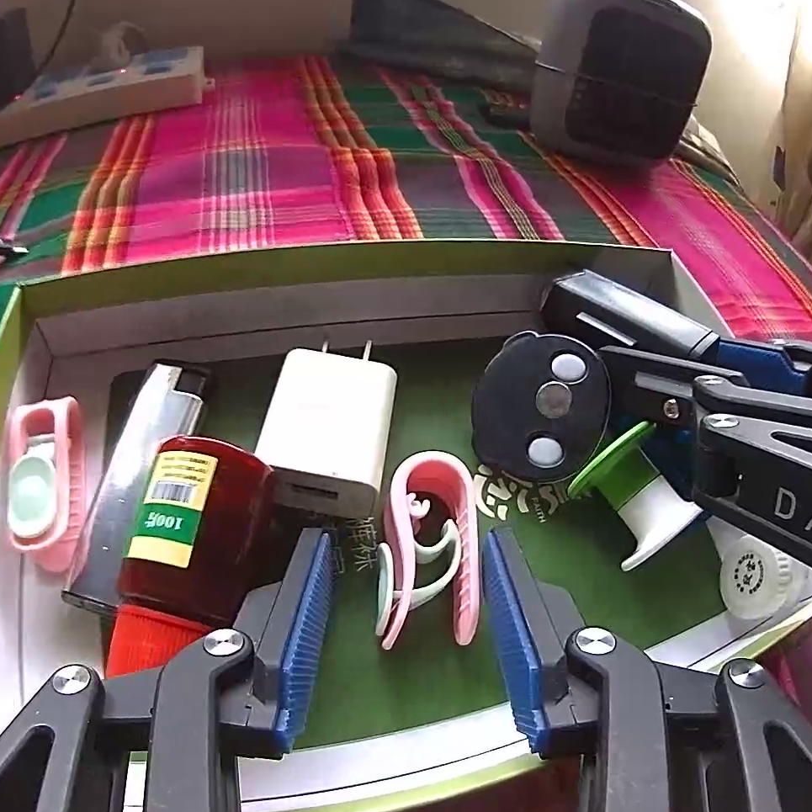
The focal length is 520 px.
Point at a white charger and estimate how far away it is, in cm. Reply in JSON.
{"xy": [324, 444], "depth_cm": 12.6}
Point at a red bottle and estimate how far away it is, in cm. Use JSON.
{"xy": [203, 520], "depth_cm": 9.9}
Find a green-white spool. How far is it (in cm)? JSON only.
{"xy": [640, 501], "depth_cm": 13.5}
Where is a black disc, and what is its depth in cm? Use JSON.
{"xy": [543, 406], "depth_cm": 14.4}
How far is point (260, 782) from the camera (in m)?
0.094
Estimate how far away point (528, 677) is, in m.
0.074
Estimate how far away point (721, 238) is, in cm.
28.8
